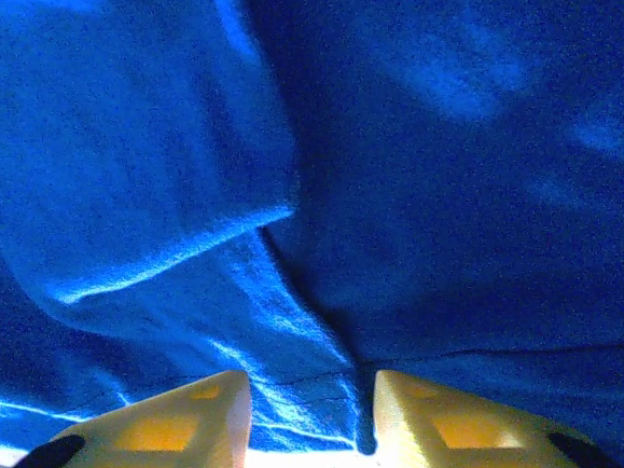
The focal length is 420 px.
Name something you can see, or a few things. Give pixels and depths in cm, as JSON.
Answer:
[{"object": "t-shirt", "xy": [444, 187], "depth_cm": 7.9}]

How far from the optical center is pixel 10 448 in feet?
1.10

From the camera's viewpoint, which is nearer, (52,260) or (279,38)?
(279,38)

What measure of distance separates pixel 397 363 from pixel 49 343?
11.8 centimetres

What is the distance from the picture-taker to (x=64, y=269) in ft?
0.37

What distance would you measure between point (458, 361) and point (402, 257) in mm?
28

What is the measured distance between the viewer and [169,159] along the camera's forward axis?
0.285 ft

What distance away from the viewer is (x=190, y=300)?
0.379ft

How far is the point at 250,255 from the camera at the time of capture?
96 mm

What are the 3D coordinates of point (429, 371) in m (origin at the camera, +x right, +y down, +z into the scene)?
(0.028, 0.033, 0.100)

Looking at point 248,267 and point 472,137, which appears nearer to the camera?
point 472,137

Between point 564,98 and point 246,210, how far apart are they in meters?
0.06

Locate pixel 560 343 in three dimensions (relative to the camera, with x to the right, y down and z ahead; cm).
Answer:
(5.1, 2.2, 8.7)

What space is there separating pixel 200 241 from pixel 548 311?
0.07 metres

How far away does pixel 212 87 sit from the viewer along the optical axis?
7.7 centimetres

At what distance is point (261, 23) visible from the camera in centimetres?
7.1

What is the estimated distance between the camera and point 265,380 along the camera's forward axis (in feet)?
0.39

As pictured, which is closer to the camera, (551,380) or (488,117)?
(488,117)
